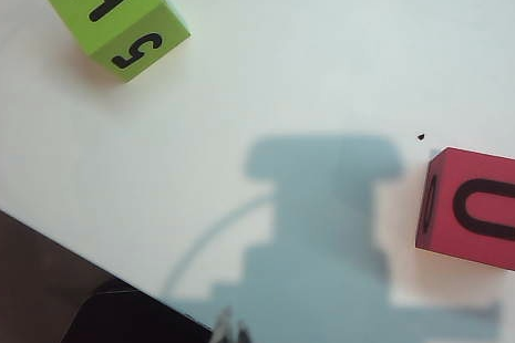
To get the green block at (112, 8) more centred, should the arm rotate the camera a bit right?
[A] yes [B] no
[B] no
Which sideways error, right or left from the camera's view, does the red block at (488, 204) have when the gripper is the reference?
[A] right [B] left
[A] right
Which of the green block at (112, 8) or the red block at (488, 204) survives longer if the picture is cropped upward from its bottom?
[A] the green block [B] the red block
[A] the green block
To keep a napkin apart from the red block at (488, 204), which side of the photo, right or left, should it be placed on?
[A] right [B] left
[B] left
